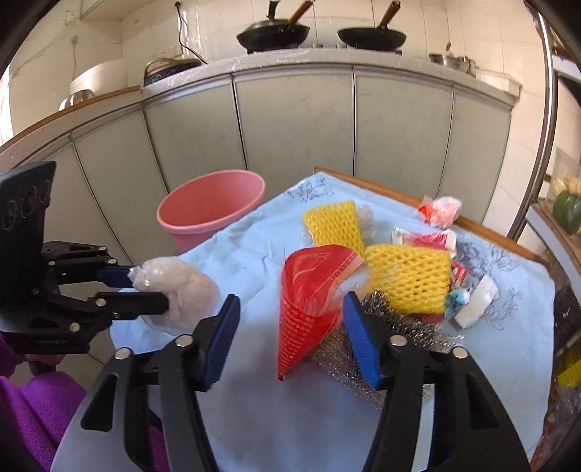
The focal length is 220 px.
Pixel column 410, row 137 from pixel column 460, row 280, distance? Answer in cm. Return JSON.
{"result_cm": 68.5}
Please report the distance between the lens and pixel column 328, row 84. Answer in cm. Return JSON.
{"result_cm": 58.9}
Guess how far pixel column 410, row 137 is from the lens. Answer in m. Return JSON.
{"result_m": 0.674}
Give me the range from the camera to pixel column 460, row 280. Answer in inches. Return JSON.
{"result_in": 7.7}
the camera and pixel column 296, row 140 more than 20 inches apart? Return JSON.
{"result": true}
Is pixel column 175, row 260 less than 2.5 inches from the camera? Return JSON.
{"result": false}
